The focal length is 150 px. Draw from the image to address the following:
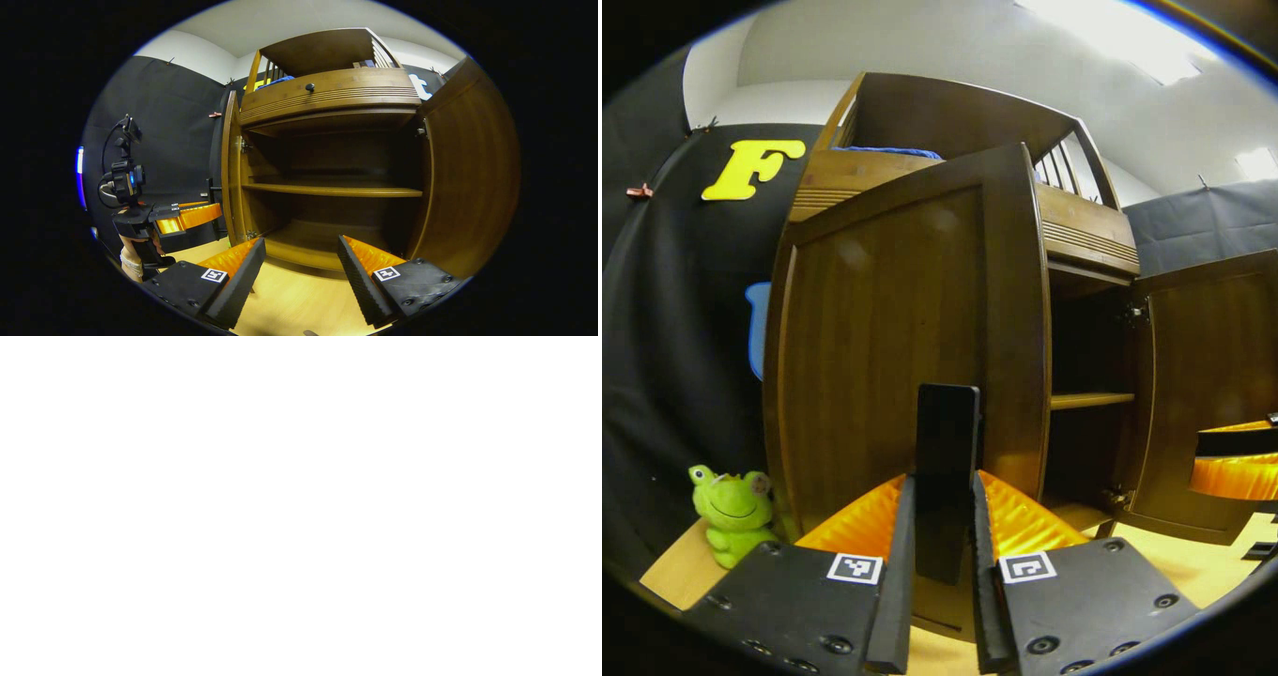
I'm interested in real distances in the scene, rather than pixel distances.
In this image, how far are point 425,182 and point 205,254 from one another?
83.4 cm

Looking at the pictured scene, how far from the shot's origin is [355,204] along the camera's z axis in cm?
65.6

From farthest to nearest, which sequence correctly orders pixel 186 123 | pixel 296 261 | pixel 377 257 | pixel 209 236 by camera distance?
pixel 209 236 > pixel 186 123 > pixel 296 261 > pixel 377 257

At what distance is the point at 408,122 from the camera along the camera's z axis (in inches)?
13.26

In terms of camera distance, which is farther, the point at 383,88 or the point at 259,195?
the point at 259,195

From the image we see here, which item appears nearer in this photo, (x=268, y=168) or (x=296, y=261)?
(x=296, y=261)

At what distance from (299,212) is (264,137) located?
1.547ft

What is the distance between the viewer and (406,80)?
0.248 meters

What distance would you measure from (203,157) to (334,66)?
115.1 centimetres

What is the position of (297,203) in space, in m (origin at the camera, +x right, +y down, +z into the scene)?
(-0.010, 0.188, 0.777)

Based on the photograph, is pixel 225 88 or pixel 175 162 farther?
pixel 225 88

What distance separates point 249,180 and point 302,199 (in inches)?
13.62

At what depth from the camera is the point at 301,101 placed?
377 millimetres

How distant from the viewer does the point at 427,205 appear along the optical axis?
0.229 m

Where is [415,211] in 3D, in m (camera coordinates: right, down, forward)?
(0.298, 0.118, 0.292)

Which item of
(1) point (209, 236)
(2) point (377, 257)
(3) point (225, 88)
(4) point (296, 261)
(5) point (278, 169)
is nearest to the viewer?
(2) point (377, 257)

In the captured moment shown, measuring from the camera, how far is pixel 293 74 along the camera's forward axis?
2.741 ft

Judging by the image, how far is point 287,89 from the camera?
1.316 feet

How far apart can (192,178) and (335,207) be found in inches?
36.95

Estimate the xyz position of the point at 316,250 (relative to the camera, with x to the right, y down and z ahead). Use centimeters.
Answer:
(5.7, 32.3, 46.7)

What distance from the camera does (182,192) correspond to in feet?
2.506

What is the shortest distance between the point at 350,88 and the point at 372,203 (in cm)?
54.9

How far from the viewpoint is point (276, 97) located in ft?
1.364
